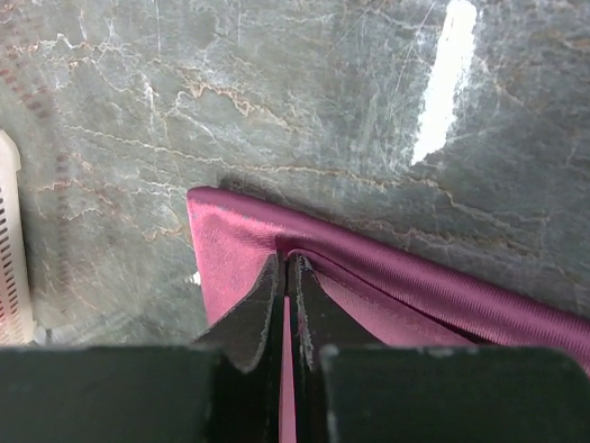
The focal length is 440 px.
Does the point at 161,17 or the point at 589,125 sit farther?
the point at 161,17

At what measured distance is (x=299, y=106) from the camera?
132 mm

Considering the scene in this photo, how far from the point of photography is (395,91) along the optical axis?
111 millimetres

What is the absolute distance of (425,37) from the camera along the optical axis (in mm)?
101

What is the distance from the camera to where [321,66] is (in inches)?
4.76

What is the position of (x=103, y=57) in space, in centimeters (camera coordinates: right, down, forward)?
(-8.2, -7.0, 18.4)

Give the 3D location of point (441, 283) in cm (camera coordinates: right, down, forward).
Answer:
(4.1, 1.7, 12.3)

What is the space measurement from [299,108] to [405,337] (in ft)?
0.26

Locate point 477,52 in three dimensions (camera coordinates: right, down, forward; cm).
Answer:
(4.0, -3.7, 9.5)

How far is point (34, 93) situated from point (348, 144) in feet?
0.66

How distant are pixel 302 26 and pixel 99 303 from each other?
0.26m

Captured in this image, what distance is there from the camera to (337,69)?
0.12 m

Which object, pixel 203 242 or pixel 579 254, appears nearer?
pixel 579 254

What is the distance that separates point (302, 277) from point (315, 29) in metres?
0.07

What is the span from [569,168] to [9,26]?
0.862ft

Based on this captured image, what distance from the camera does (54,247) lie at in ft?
1.06

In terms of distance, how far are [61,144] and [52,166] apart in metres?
0.03

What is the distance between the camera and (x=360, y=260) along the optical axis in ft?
0.45

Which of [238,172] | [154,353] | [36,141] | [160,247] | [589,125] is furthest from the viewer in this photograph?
[36,141]

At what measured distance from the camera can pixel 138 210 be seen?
220mm

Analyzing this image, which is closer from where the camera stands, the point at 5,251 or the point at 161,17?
the point at 161,17

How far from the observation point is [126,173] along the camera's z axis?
21.3 centimetres

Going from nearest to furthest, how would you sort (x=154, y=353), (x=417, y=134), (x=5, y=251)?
(x=154, y=353)
(x=417, y=134)
(x=5, y=251)
